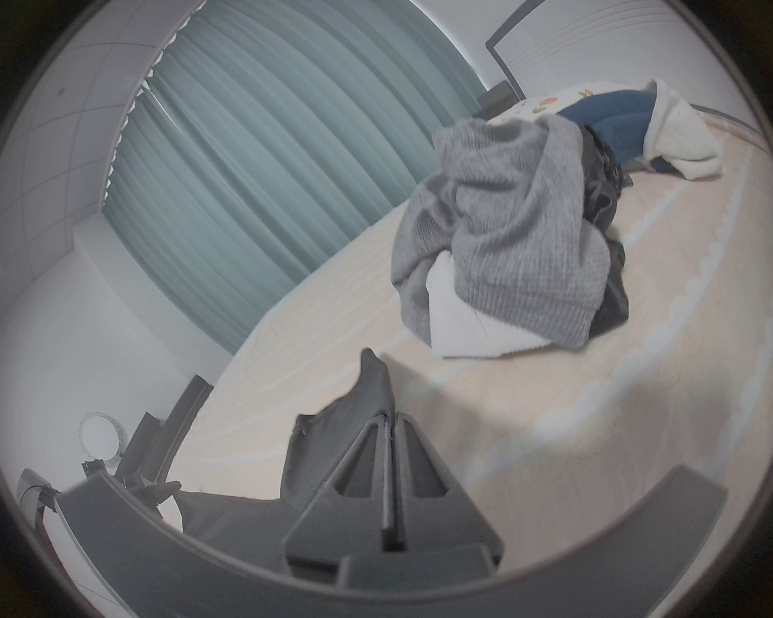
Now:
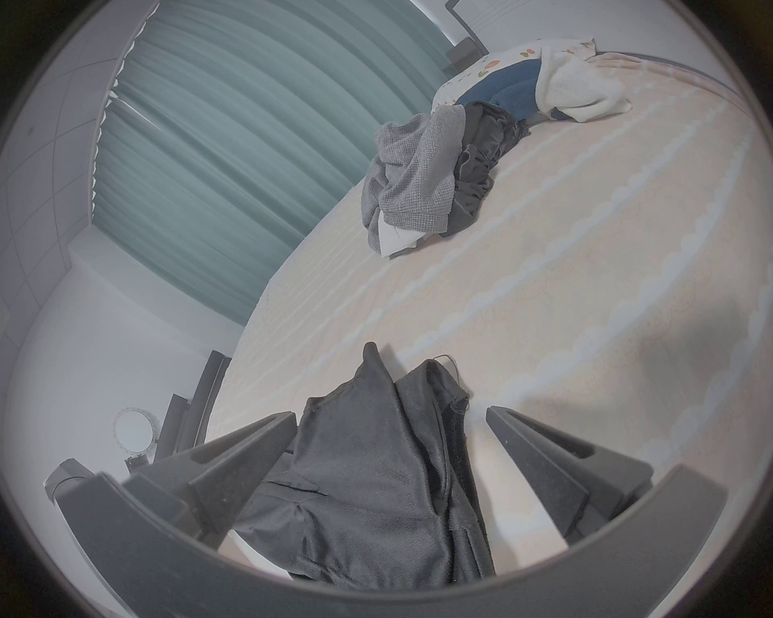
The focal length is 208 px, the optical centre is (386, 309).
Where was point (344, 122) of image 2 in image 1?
[368, 157]
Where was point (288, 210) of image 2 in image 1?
[297, 242]
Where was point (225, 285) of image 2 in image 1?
[220, 309]
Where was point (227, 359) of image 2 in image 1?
[209, 386]
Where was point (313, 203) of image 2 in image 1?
[324, 239]
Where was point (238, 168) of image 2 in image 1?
[251, 189]
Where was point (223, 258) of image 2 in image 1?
[222, 280]
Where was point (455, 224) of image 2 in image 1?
[597, 324]
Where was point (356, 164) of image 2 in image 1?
[374, 204]
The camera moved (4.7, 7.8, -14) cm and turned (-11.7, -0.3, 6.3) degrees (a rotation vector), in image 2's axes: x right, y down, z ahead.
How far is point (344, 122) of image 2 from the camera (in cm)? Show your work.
Same point in image 1: (368, 157)
Lens distortion: too large to triangulate
Estimated depth ~ 100.8 cm
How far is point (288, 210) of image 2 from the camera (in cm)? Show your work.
Same point in image 1: (297, 242)
Lens distortion: too large to triangulate
Estimated depth ~ 140.7 cm
